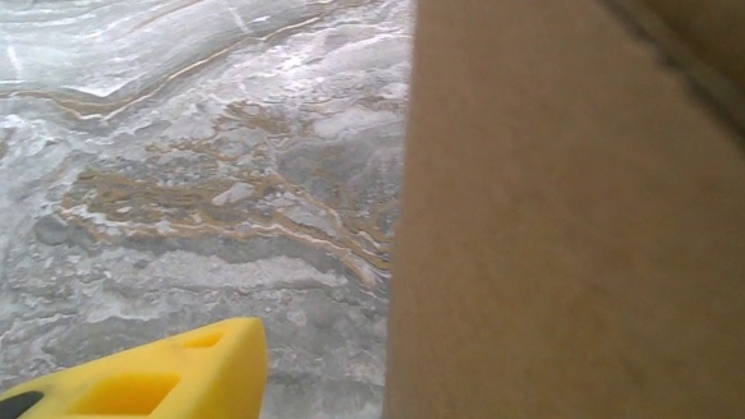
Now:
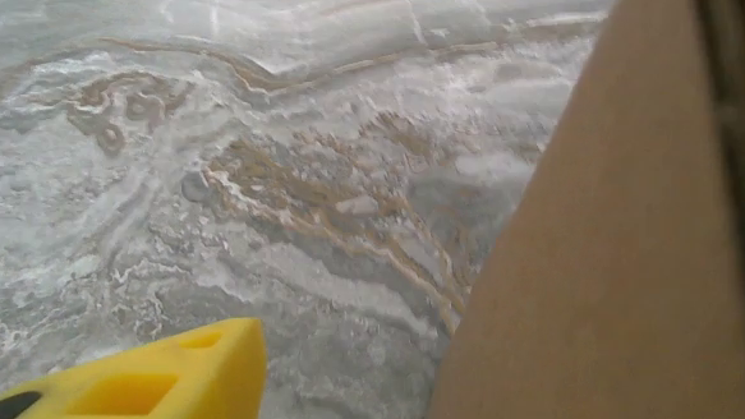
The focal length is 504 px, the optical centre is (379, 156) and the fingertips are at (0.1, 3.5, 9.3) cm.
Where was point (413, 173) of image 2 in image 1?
[278, 149]
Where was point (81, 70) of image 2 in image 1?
out of view
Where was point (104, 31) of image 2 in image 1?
out of view
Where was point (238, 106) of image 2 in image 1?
[74, 138]
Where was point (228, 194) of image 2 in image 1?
[93, 226]
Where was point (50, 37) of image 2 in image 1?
out of view
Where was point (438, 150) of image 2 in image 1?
[295, 123]
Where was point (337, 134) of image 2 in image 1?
[192, 136]
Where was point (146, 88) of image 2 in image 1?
out of view
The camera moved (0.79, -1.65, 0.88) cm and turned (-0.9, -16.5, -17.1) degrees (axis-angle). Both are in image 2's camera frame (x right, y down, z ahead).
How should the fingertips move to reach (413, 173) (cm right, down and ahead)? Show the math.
Match in image 1: (278, 149)
Lens distortion: small
With the camera's turn undone = (278, 149) rotated by (0.9, 16.5, 17.1) degrees = (430, 134)
Parallax in y = 134 - 173 = -39 px
Pixels from centre = 134 - 156 = -22 px
Depth = (focal length × move down - pixels from centre × move ahead) / parallax = (504 × (-1.65) - (-22) × 0.88) / (-39) = (-831.6 - (-19.36)) / (-39) = -812.24 / (-39) = 20.8 cm
Right of the camera = (x - centre x) × depth / focal length = (413 - 379) × 20.8 / 504 = 1.4 cm
Down from the camera = (y - centre y) × depth / focal length = (173 - 156) × 20.8 / 504 = 0.7 cm
Offset = (right, down, depth) - fingertips = (1.4, 0.7, 20.8) - (0.1, 3.5, 9.3) = (1.3, -2.8, 11.5) cm
Between the fingers? no
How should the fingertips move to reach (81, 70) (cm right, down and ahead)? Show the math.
Match in image 1: out of view, so can't triangulate
Estimated depth ≈ 23.8 cm
Right of the camera ≈ -14.3 cm
Down from the camera ≈ -4.1 cm
Offset = (right, down, depth) - fingertips = (-14.3, -4.1, 23.8) - (0.1, 3.5, 9.3) = (-14.4, -7.6, 14.5) cm
Between the fingers? no
